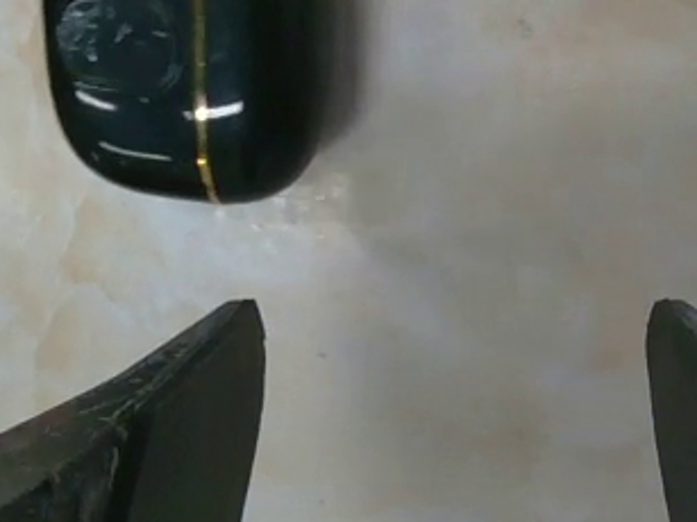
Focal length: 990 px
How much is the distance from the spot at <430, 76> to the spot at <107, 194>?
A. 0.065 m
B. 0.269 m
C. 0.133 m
A.
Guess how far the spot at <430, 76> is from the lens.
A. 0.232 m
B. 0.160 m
B.
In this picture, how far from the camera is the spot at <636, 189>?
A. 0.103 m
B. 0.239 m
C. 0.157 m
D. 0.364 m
C.
